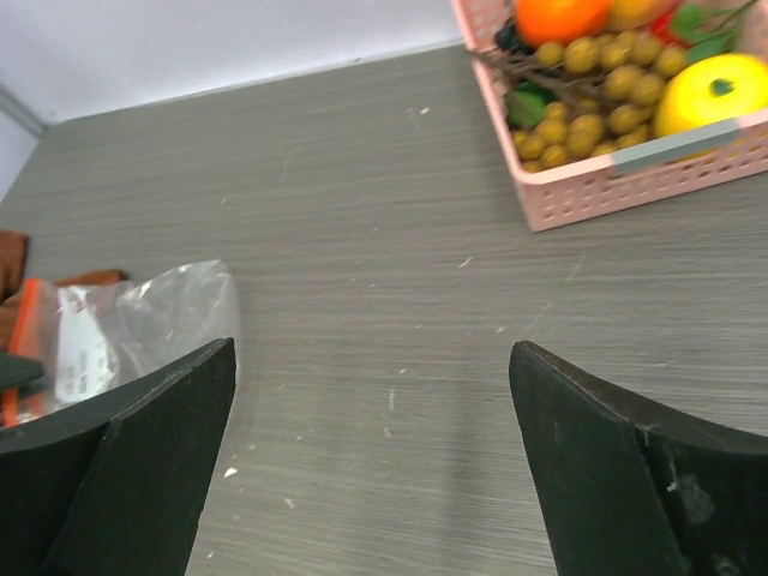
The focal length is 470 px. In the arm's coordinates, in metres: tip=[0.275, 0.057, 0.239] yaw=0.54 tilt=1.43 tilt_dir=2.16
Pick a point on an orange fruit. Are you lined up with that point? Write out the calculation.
Orange fruit: at (561, 21)
Spot straight below the gripper: (478, 476)
Error right in the picture ≈ 0.125 m
Error up in the picture ≈ 0.348 m
Picture right, in the arm's axes = (cos(yaw), sin(yaw)) = (cos(0.54), sin(0.54)) = (0.858, 0.514)
Picture up, in the arm's axes = (-sin(yaw), cos(yaw)) = (-0.514, 0.858)
Move = error right × picture right + error up × picture up = 0.125 × (0.858, 0.514) + 0.348 × (-0.514, 0.858) = (-0.072, 0.363) m
New position = tip + move = (0.275, 0.057) + (-0.072, 0.363) = (0.203, 0.420) m
Length of the move = √((-0.072)² + 0.363²) = 0.370 m
Lined up (within 0.02 m)? 0.370 ≥ 0.02, so no
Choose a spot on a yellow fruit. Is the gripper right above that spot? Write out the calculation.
Yellow fruit: at (582, 53)
Spot straight below the gripper: (478, 476)
Error right in the picture ≈ 0.132 m
Error up in the picture ≈ 0.302 m
Picture right, in the arm's axes = (cos(yaw), sin(yaw)) = (cos(0.54), sin(0.54)) = (0.858, 0.514)
Picture up, in the arm's axes = (-sin(yaw), cos(yaw)) = (-0.514, 0.858)
Move = error right × picture right + error up × picture up = 0.132 × (0.858, 0.514) + 0.302 × (-0.514, 0.858) = (-0.042, 0.327) m
New position = tip + move = (0.275, 0.057) + (-0.042, 0.327) = (0.233, 0.384) m
Length of the move = √((-0.042)² + 0.327²) = 0.330 m
Lined up (within 0.02 m)? 0.330 ≥ 0.02, so no
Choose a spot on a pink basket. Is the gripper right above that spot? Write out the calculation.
Pink basket: at (633, 177)
Spot straight below the gripper: (478, 476)
Error right in the picture ≈ 0.145 m
Error up in the picture ≈ 0.193 m
Picture right, in the arm's axes = (cos(yaw), sin(yaw)) = (cos(0.54), sin(0.54)) = (0.858, 0.514)
Picture up, in the arm's axes = (-sin(yaw), cos(yaw)) = (-0.514, 0.858)
Move = error right × picture right + error up × picture up = 0.145 × (0.858, 0.514) + 0.193 × (-0.514, 0.858) = (0.025, 0.240) m
New position = tip + move = (0.275, 0.057) + (0.025, 0.240) = (0.300, 0.297) m
Length of the move = √(0.025² + 0.240²) = 0.241 m
Lined up (within 0.02 m)? 0.241 ≥ 0.02, so no
